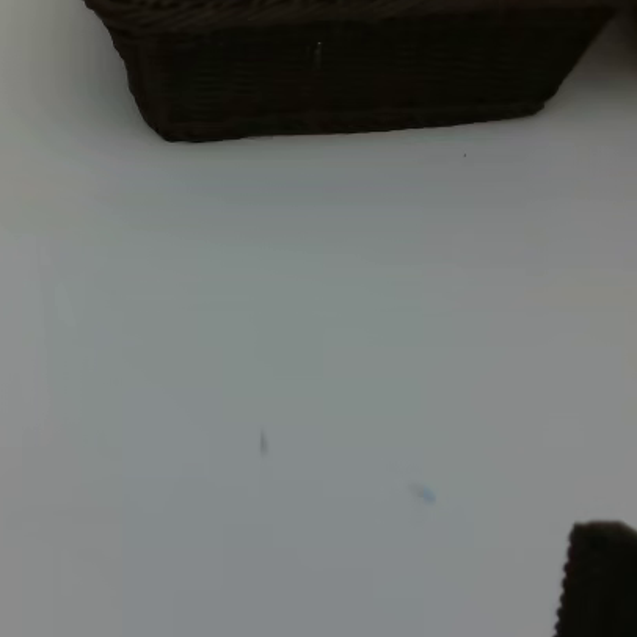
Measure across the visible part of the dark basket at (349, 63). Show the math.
True span ≈ 25.0 cm
Edges: (113, 43), (592, 43)
Apparent span = 592 - 113 = 479 px
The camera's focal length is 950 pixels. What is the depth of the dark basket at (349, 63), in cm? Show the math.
Depth = focal length * true span / apparent span = 950 * 25.0 / 479 = 49.6 cm
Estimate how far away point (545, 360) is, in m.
0.468
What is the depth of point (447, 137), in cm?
55.6
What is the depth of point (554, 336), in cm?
47.7
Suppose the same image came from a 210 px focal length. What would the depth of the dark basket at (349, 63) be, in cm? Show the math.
Depth = focal length * true span / apparent span = 210 * 25.0 / 479 = 11.0 cm
